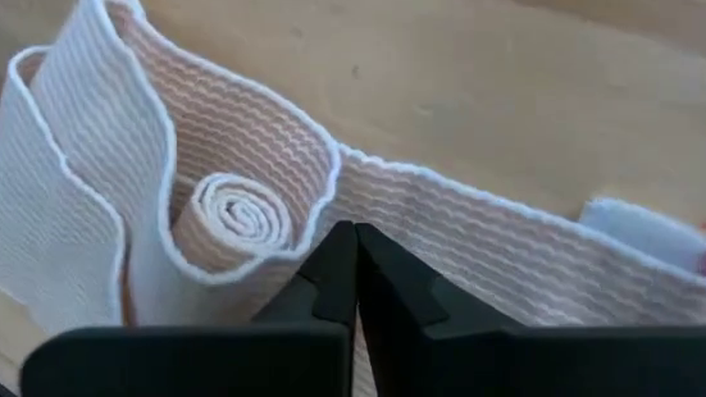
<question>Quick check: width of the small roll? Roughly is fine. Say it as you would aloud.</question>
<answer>three centimetres</answer>
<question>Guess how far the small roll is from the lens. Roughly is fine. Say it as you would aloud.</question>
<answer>eleven centimetres</answer>
